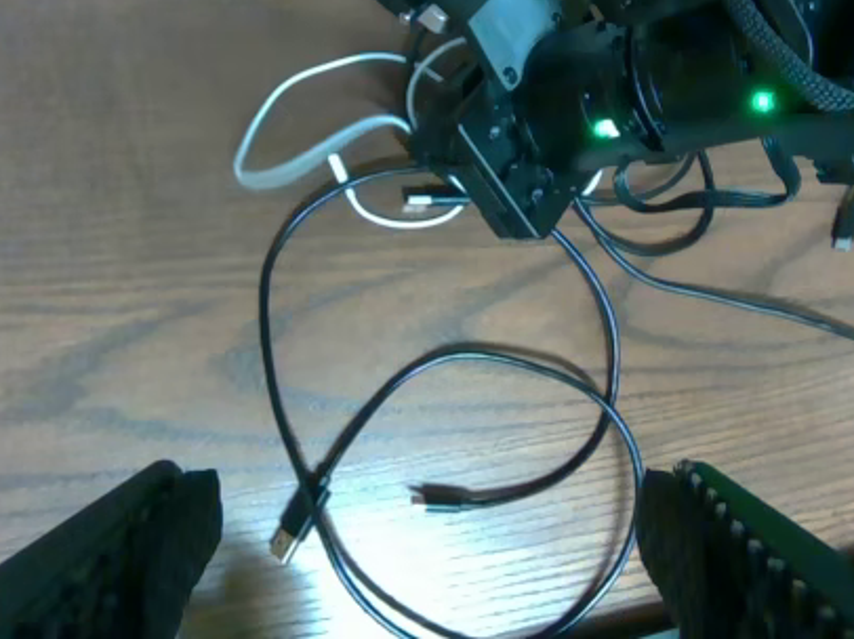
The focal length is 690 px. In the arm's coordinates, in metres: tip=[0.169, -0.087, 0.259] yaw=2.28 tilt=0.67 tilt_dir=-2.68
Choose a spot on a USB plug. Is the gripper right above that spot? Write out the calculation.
USB plug: pixel (297, 518)
Spot straight below the gripper: (331, 423)
Error right in the image ≈ -0.015 m
Error up in the image ≈ -0.047 m
Image right, in the arm's axes = (cos(yaw), sin(yaw)) = (cos(2.28), sin(2.28)) = (-0.651, 0.759)
Image up, in the arm's axes = (-sin(yaw), cos(yaw)) = (-0.759, -0.651)
Move = error right * image right + error up * image up = -0.015 * (-0.651, 0.759) + (-0.047) * (-0.759, -0.651) = (0.045, 0.019) m
New position = tip + move = (0.169, -0.087) + (0.045, 0.019) = (0.214, -0.068) m
Length of the move = sqrt(0.045^2 + 0.019^2) = 0.049 m
Lined up (within 0.02 m)? 0.049 >= 0.02, so no
